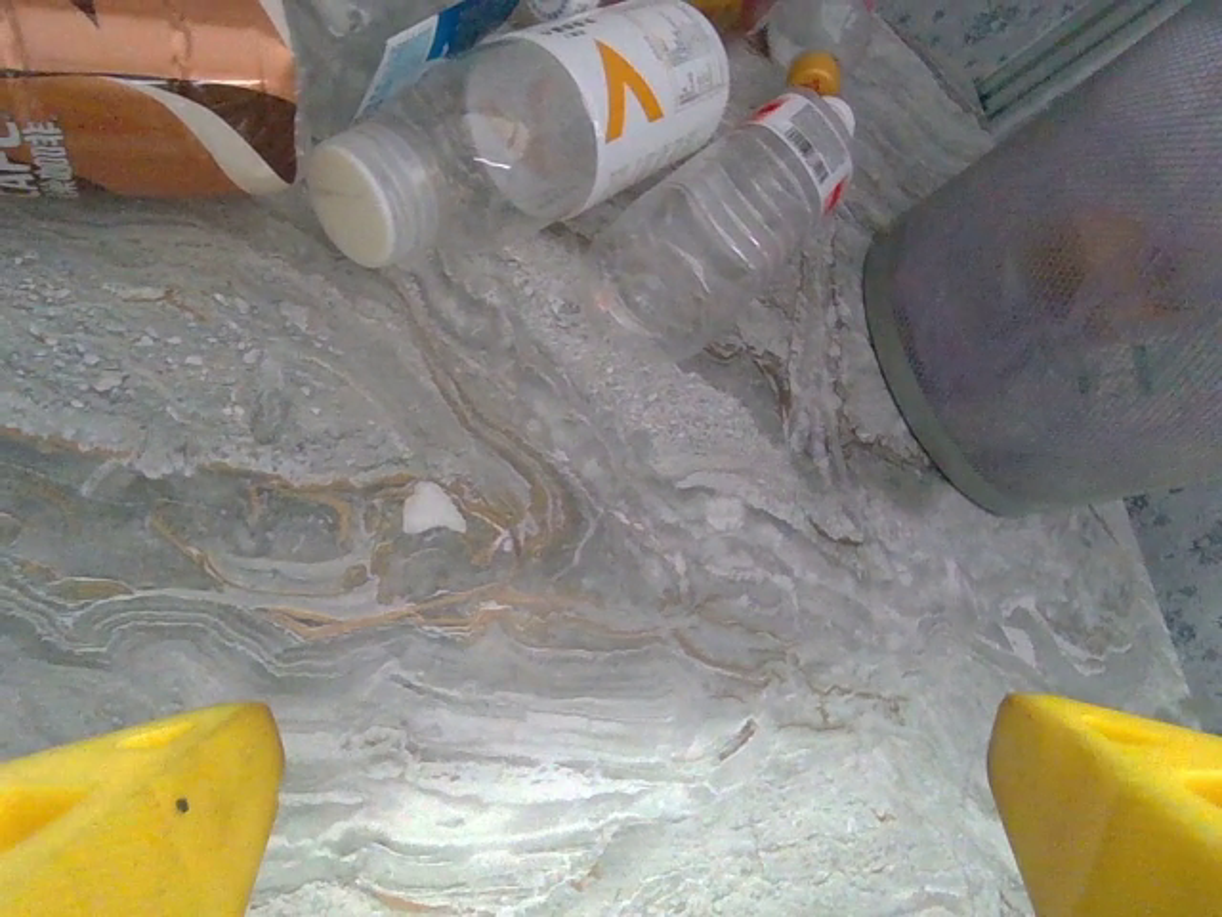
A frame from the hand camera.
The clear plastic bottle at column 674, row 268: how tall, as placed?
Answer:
Around 6.2 centimeters.
